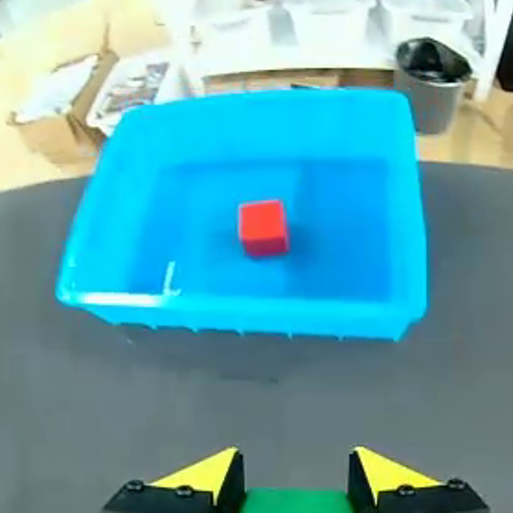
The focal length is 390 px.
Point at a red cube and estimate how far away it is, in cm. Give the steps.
Location: (263, 232)
Edges: (239, 228), (285, 228)
Apparent size = 285 − 239 = 46 px
Actual size ≈ 3.1 cm
Depth = focal length × actual size / apparent size = 390 × 3.1 / 46 = 26.3 cm
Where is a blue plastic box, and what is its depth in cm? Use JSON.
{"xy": [157, 260], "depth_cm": 29.0}
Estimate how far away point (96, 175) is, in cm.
24.2
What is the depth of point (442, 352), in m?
0.250
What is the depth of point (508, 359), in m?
0.244
